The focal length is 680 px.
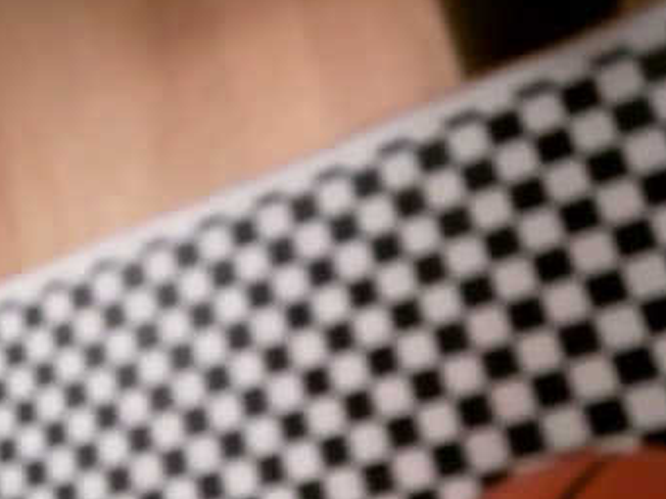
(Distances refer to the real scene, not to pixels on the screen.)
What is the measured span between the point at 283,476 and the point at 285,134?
11.1 centimetres

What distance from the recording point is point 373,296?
12.3cm

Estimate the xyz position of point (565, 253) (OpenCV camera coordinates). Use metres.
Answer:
(0.039, 0.001, 0.115)

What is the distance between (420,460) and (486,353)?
2.2cm

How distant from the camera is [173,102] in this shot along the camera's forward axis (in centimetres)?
21.0

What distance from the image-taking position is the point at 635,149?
115mm

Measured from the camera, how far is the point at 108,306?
0.453ft

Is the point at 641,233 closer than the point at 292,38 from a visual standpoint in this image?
Yes

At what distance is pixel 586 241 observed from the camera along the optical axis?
0.377 ft

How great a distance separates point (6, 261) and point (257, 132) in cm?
9.0

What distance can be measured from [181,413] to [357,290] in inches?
1.67

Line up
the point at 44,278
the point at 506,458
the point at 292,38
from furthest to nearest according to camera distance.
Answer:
1. the point at 292,38
2. the point at 44,278
3. the point at 506,458

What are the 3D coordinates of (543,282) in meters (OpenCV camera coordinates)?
(0.036, 0.006, 0.115)

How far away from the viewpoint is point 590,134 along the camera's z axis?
11.8 centimetres

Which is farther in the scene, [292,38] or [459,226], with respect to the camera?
[292,38]

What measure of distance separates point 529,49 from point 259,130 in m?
0.089

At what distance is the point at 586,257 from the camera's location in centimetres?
11.4

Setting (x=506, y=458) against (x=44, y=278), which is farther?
(x=44, y=278)

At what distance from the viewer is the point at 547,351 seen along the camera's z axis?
11.3cm

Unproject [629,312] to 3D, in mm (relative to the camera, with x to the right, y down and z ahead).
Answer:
(48, 10, 111)

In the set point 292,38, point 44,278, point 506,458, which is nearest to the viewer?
point 506,458

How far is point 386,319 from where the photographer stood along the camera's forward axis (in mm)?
122

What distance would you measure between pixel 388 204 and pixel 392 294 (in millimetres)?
17
